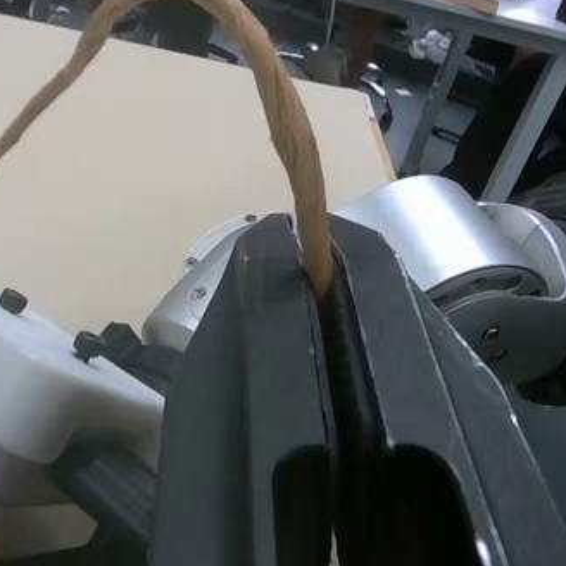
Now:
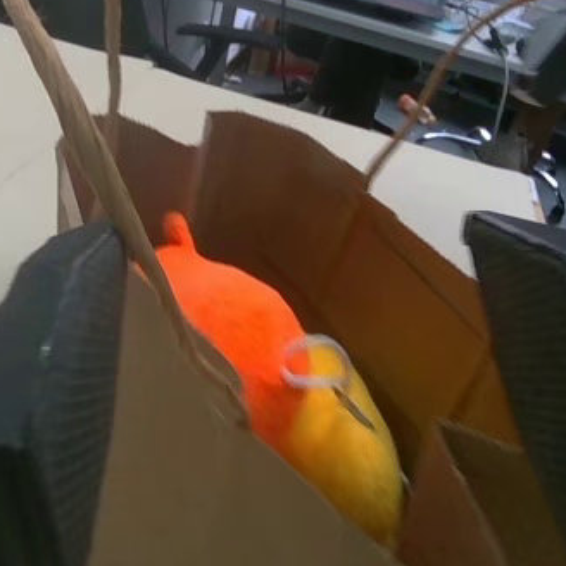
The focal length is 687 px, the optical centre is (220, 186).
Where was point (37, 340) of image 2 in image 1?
on the gripper
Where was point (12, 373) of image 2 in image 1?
on the gripper
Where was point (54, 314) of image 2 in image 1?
on the gripper
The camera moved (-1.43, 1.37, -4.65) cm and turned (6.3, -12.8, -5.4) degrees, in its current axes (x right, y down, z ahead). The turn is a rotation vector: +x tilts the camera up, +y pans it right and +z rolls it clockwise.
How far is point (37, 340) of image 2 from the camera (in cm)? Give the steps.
Match in image 1: it moves with the camera, so can't triangulate
Depth ≈ 6.7 cm
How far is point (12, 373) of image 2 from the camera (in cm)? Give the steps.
Match in image 1: it moves with the camera, so can't triangulate
Depth ≈ 6.4 cm
